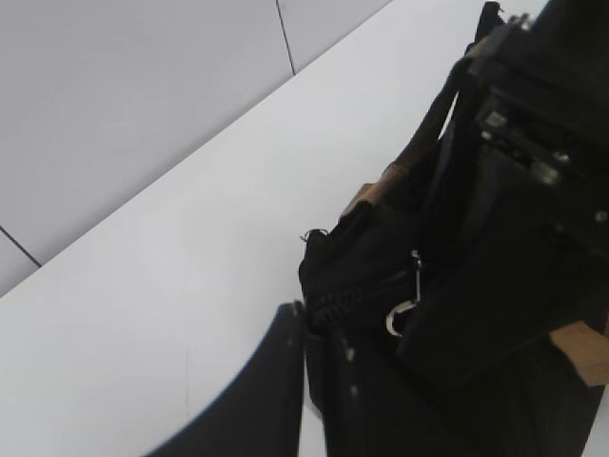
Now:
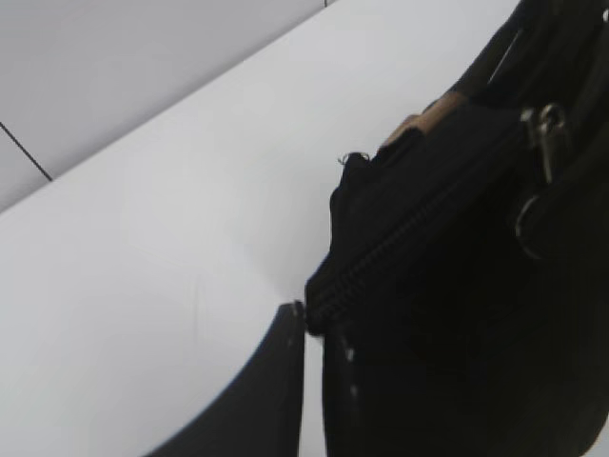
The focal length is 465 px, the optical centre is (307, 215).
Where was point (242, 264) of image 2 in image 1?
[227, 332]
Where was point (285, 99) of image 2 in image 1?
[260, 169]
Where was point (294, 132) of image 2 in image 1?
[270, 199]
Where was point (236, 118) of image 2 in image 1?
[215, 191]
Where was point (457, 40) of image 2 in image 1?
[413, 102]
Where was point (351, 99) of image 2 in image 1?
[321, 164]
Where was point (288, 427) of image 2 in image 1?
on the gripper
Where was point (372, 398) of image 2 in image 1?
on the gripper
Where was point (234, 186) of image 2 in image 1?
[217, 255]
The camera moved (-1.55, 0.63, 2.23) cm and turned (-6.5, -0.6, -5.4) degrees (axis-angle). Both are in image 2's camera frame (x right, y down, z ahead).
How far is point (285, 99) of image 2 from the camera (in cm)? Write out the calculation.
In image 1: (260, 169)
Lens distortion: small
Corrected for the turn = (260, 169) rotated by (6.5, 0.6, 5.4) degrees = (271, 111)
Parallax in x = 271 - 285 = -14 px
Pixels from centre = 271 - 307 = -36 px
Depth = (focal length * move right - pixels from centre * move ahead) / parallax = (465 * (-1.55) - (-36) * 2.23) / (-14) = (-720.75 - (-80.28)) / (-14) = -640.47 / (-14) = 45.7 cm
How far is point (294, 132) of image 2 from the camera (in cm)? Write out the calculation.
In image 1: (270, 199)
Lens distortion: small
Corrected for the turn = (270, 199) rotated by (6.5, 0.6, 5.4) degrees = (279, 143)
Parallax in x = 279 - 294 = -15 px
Pixels from centre = 279 - 307 = -28 px
Depth = (focal length * move right - pixels from centre * move ahead) / parallax = (465 * (-1.55) - (-28) * 2.23) / (-15) = (-720.75 - (-62.44)) / (-15) = -658.31 / (-15) = 43.9 cm
